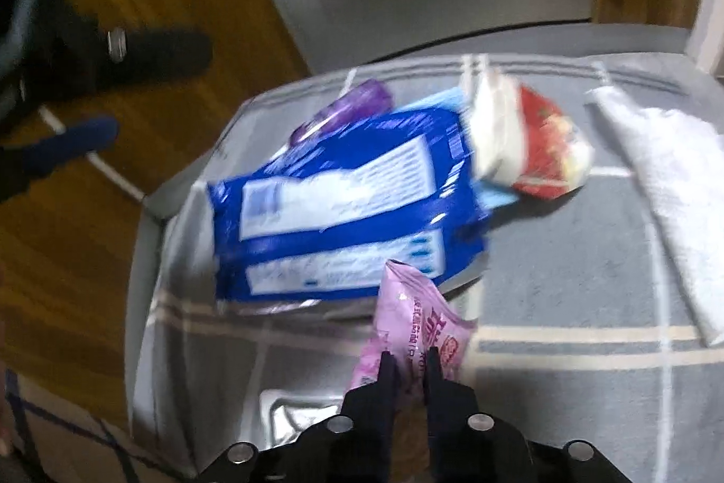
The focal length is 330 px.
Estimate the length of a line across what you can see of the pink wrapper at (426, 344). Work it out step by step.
Actual span ~ 4.1 cm
Opposite edges: (373, 324), (462, 359)
Apparent span = sqrt((462 - 373)**2 + (359 - 324)**2) = 96 px
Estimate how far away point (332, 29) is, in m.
0.409
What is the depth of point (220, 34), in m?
0.335
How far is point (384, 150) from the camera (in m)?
0.166
